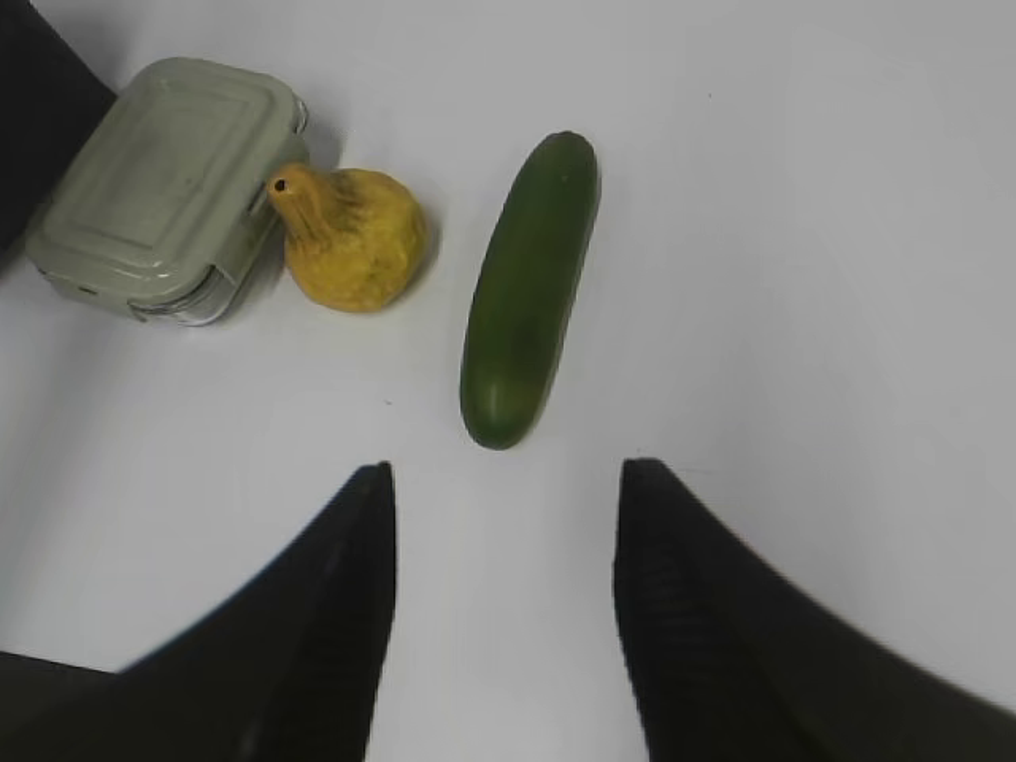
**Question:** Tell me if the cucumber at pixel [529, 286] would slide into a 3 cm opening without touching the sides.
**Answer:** no

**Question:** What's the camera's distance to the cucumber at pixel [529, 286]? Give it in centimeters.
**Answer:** 36.7

